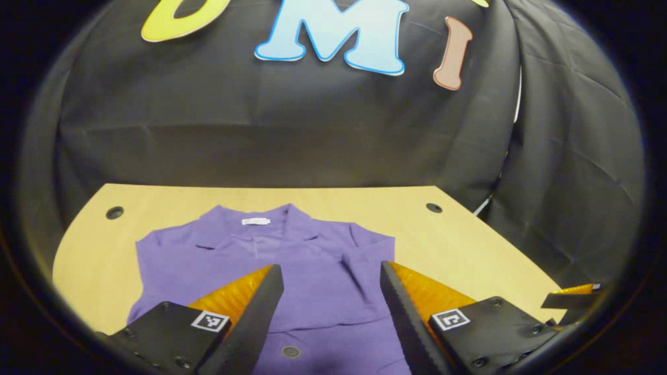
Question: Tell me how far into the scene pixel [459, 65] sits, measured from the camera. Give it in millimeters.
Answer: Depth: 474 mm.

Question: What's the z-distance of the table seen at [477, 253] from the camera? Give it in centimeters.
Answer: Its depth is about 40.4 cm.

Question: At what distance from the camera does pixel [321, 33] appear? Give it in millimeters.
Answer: Looks like 385 mm.

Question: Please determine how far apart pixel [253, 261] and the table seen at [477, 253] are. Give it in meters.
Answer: Roughly 0.494 m.

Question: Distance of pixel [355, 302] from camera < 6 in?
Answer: nope

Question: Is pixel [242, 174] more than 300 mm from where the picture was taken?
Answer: yep

